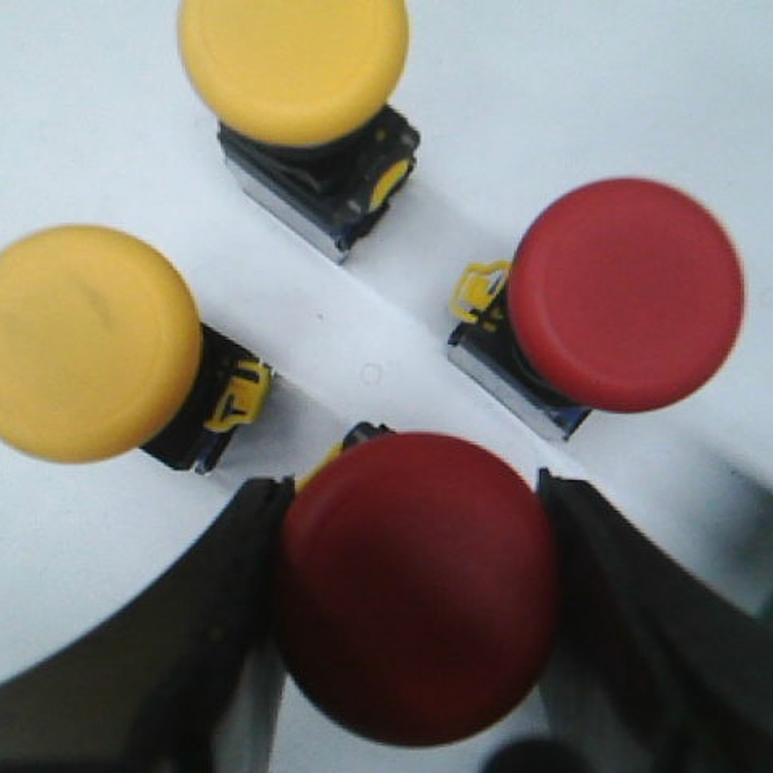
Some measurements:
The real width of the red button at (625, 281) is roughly 3.8 centimetres.
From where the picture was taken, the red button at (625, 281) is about 12.8 centimetres away.
